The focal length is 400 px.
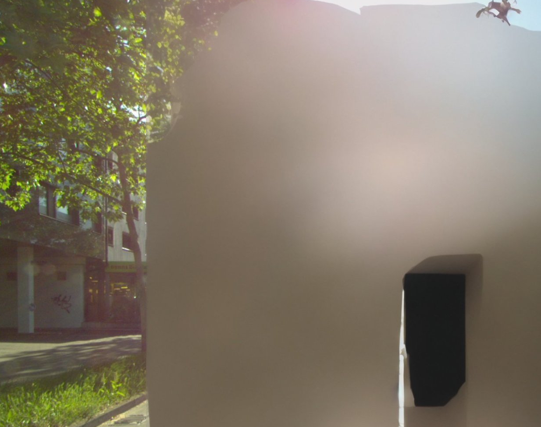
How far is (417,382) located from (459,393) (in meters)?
1.21

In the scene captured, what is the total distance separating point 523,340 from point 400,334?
9544 millimetres

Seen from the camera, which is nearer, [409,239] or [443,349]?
[443,349]

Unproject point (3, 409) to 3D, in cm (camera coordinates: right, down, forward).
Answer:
(-348, 262, 566)

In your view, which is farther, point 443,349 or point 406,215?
point 406,215

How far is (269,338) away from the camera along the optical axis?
19.7m

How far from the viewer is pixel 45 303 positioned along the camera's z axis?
2562 cm

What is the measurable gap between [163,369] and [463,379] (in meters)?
6.46

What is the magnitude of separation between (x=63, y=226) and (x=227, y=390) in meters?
17.6

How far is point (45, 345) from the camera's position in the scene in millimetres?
16581

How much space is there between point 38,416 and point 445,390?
6196mm

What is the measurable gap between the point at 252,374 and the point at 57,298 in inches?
783

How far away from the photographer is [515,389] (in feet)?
19.8

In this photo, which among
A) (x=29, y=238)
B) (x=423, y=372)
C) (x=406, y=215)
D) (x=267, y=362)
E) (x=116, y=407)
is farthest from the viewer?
(x=406, y=215)

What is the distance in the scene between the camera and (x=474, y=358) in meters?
9.79

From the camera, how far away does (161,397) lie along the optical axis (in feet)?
24.4

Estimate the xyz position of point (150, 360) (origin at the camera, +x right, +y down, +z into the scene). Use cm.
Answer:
(-271, 340, 948)

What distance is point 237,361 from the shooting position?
39.7ft

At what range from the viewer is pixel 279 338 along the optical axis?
19.6m

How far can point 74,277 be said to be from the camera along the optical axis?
2575cm

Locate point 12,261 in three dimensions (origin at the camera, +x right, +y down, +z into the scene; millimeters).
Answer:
(-14308, 3070, 26263)

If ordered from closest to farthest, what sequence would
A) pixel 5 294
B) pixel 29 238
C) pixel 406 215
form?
pixel 29 238 < pixel 406 215 < pixel 5 294

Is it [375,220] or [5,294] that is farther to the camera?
[5,294]
